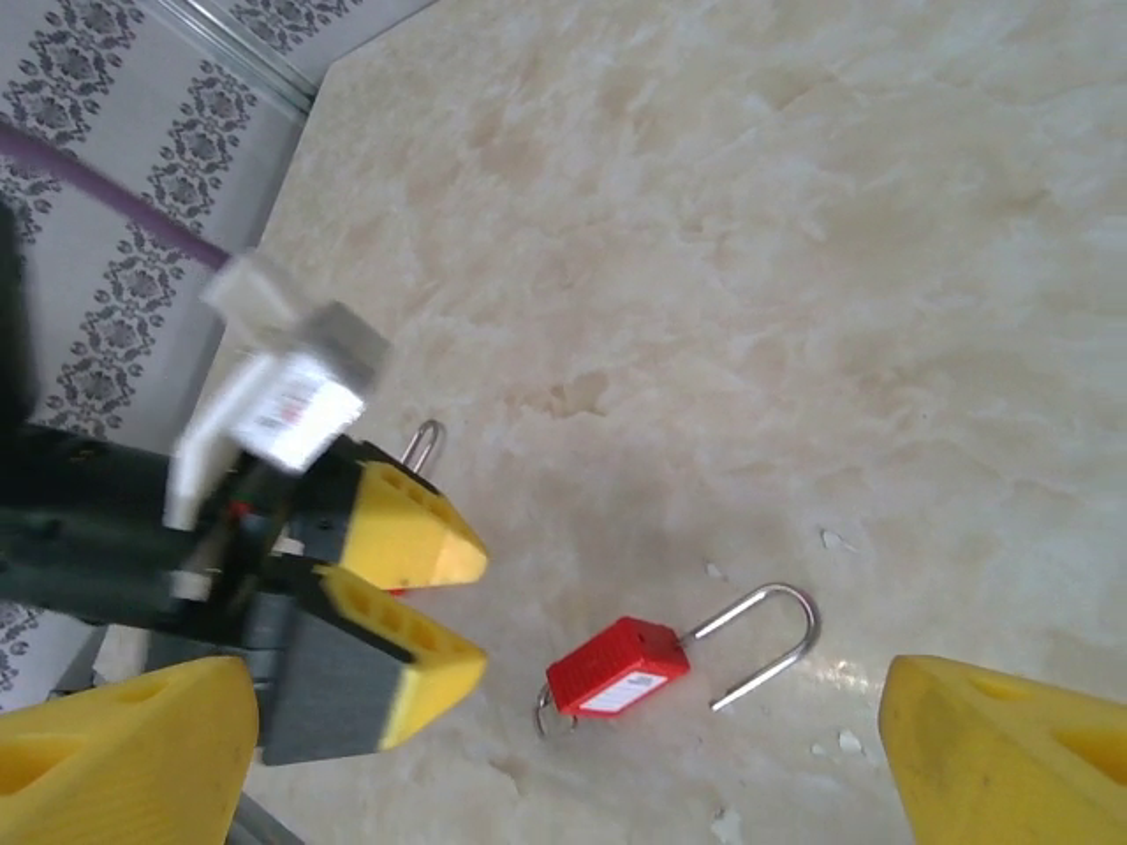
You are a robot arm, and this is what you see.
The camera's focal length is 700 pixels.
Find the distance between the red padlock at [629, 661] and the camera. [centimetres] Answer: 26.5
